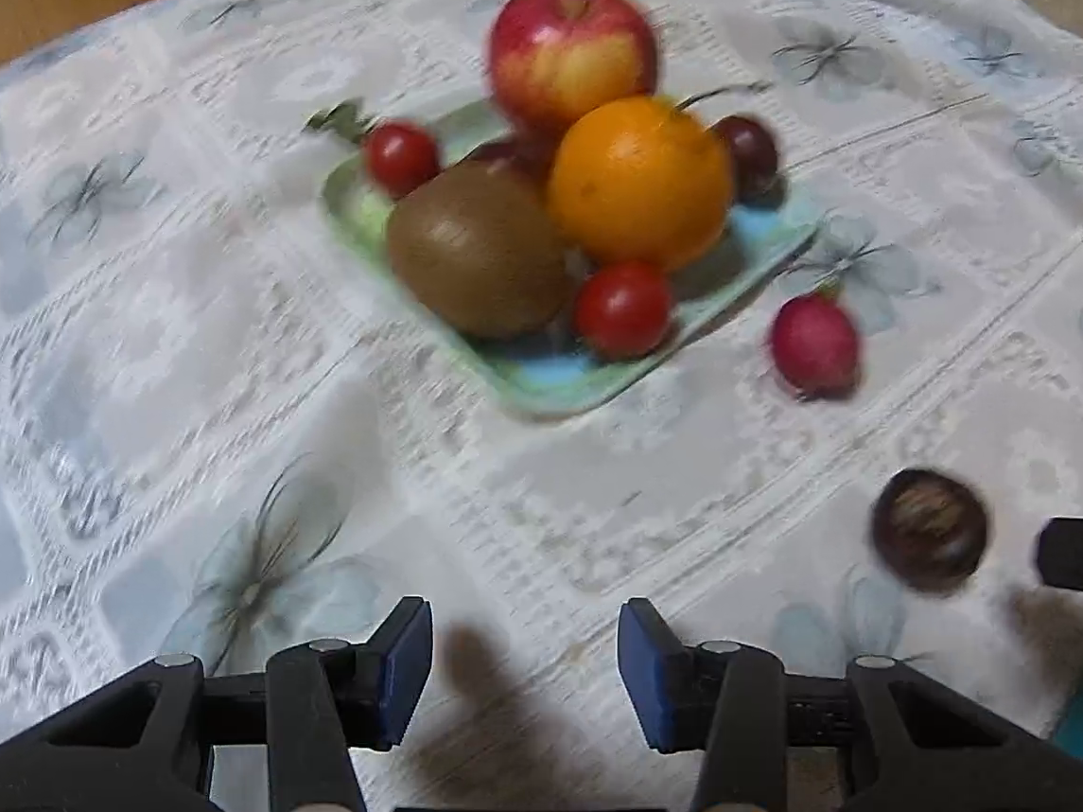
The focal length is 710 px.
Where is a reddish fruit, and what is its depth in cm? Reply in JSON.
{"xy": [621, 312], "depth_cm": 22.5}
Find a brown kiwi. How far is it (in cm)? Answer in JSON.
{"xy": [475, 244], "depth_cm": 20.9}
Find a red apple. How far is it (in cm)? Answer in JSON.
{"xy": [569, 47], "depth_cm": 23.5}
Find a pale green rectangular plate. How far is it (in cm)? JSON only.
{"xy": [549, 373], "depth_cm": 23.4}
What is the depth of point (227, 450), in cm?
20.8
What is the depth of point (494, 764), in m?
0.166
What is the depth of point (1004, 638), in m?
0.198
